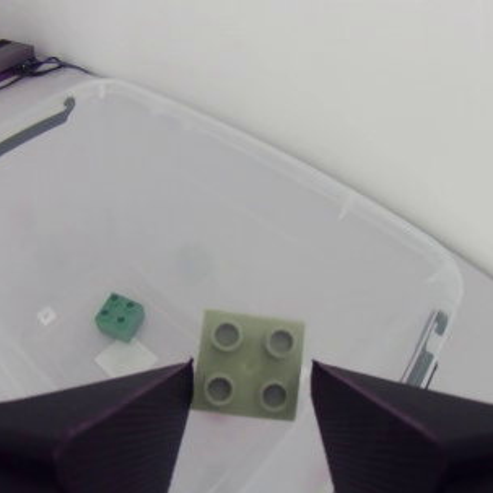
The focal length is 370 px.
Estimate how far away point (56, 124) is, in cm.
22.7
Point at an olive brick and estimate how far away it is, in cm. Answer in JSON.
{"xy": [251, 366], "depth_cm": 12.7}
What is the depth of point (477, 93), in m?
0.309
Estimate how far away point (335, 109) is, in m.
0.429
